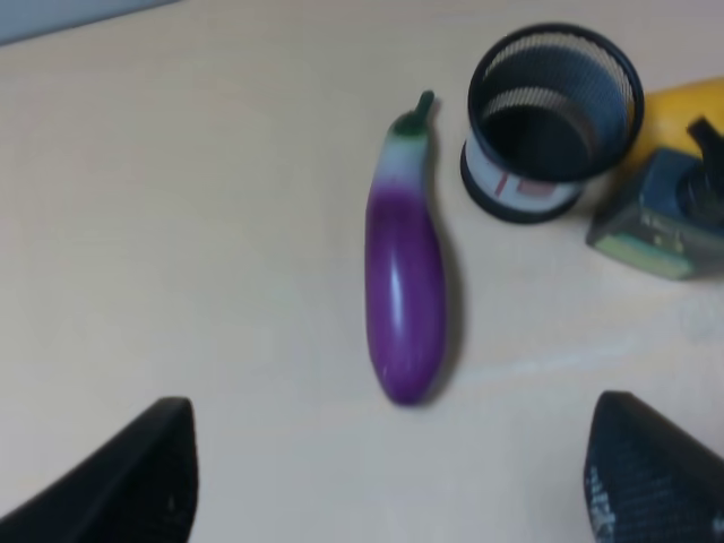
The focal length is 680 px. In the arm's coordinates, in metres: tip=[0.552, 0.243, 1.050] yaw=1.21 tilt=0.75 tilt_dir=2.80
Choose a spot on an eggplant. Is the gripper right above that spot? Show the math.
Eggplant: pixel (404, 283)
Spot straight below the gripper: (384, 496)
Offset right in the picture ≈ 0.013 m
Offset up in the picture ≈ 0.115 m
Picture right, in the arm's axes = (cos(yaw), sin(yaw)) = (cos(1.21), sin(1.21)) = (0.353, 0.936)
Picture up, in the arm's axes = (-sin(yaw), cos(yaw)) = (-0.936, 0.353)
Move = offset right × picture right + offset up × picture up = 0.013 × (0.353, 0.936) + 0.115 × (-0.936, 0.353) = (-0.103, 0.053) m
Goal = tip + move = (0.552, 0.243) + (-0.103, 0.053) = (0.449, 0.296) m
Length of the move = √((-0.103)² + 0.053²) = 0.116 m
Lined up (within 0.02 m)? 0.116 ≥ 0.02, so no
